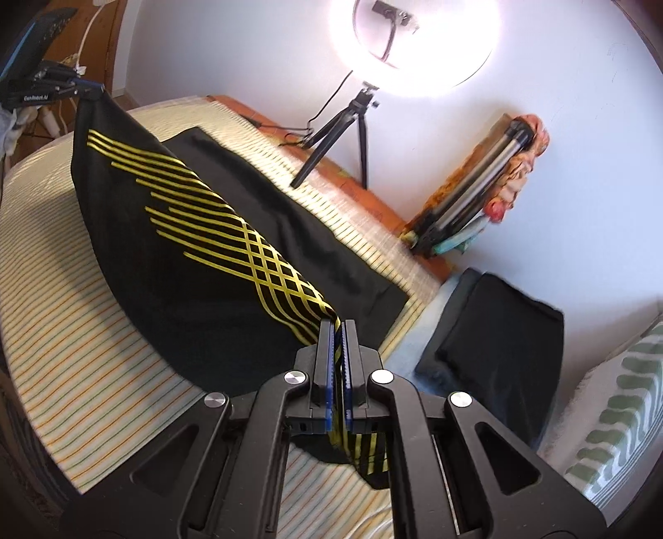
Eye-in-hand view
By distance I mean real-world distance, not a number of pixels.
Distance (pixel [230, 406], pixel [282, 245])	25.7 centimetres.
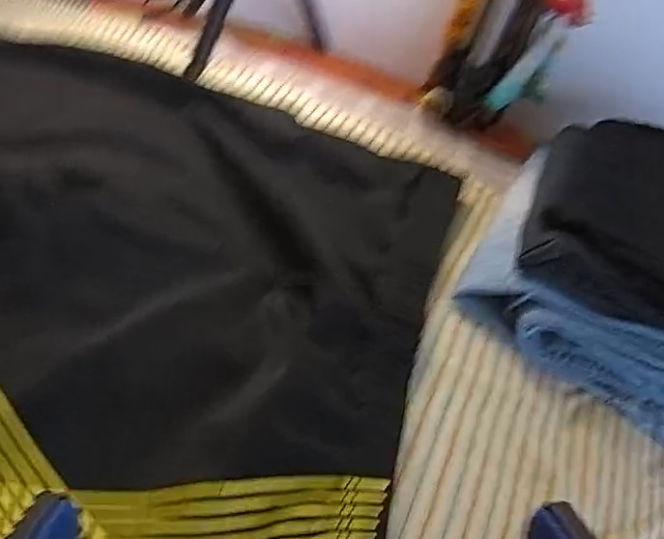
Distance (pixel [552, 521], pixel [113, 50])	48.1 centimetres.
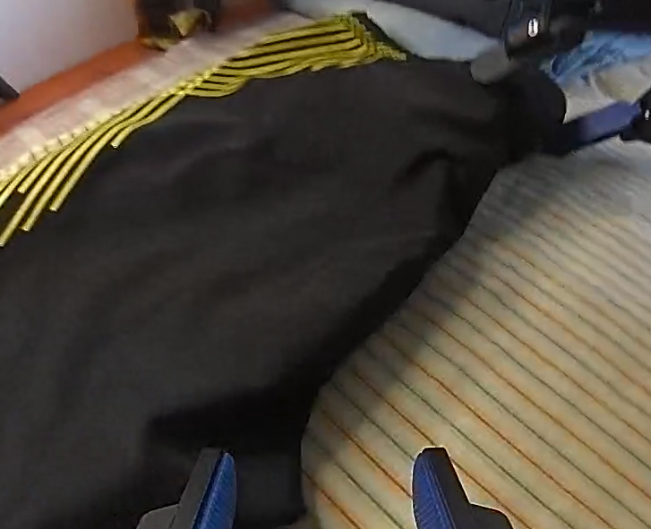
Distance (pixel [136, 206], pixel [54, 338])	7.7 centimetres.
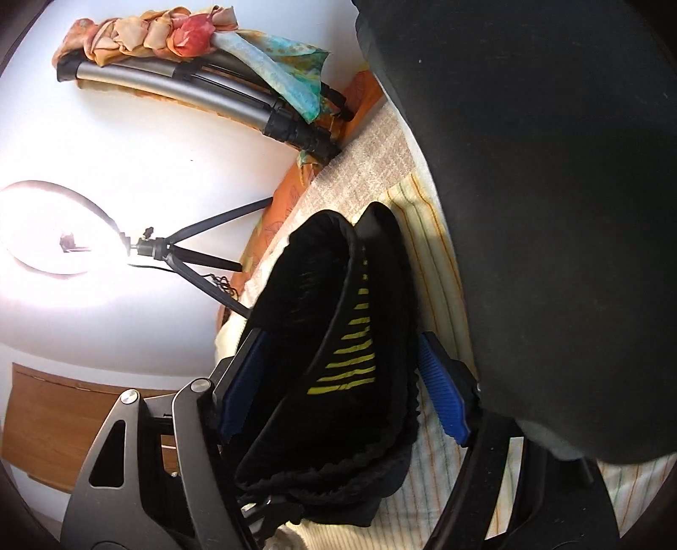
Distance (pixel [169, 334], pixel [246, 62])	89.9 centimetres.
